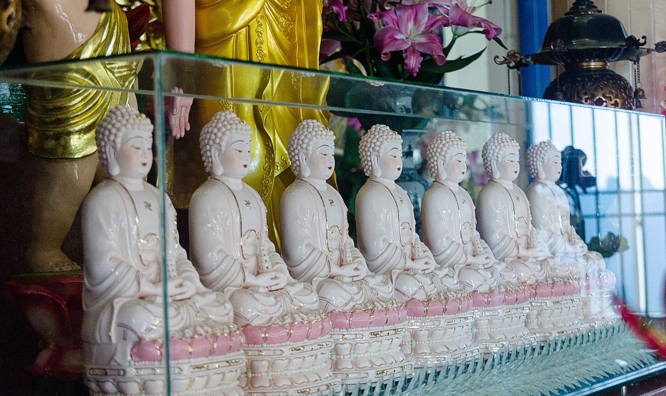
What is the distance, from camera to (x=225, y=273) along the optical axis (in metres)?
1.73

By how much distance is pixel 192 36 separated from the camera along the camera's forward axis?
210 centimetres

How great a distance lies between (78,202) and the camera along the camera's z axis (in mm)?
1647

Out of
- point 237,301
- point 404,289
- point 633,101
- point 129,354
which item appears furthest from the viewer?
point 633,101

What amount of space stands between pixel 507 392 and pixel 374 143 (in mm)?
785

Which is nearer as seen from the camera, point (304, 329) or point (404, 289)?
point (304, 329)

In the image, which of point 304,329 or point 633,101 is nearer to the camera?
point 304,329

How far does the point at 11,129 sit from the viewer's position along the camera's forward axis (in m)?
1.71

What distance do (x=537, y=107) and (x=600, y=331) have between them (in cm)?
82

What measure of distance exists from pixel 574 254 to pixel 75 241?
1.60 meters

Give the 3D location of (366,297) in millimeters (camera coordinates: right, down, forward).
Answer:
(87, 255, 1934)

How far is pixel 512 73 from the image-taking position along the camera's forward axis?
4.79m

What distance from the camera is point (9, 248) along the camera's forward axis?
66.9 inches

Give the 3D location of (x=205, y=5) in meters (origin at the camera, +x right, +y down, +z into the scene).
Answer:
(-0.40, -0.61, 2.38)

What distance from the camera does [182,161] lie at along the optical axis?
5.56 feet

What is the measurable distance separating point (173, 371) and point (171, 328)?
0.26 ft

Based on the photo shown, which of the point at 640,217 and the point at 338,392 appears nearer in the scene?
the point at 338,392

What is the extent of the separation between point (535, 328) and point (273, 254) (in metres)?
0.95

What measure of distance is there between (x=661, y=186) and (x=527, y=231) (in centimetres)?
72

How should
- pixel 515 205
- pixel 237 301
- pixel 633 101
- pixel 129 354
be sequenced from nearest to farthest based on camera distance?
pixel 129 354 < pixel 237 301 < pixel 515 205 < pixel 633 101

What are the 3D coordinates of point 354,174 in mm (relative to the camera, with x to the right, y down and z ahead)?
(64, -70, 2211)

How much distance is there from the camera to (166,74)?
134 cm

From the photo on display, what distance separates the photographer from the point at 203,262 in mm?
1729
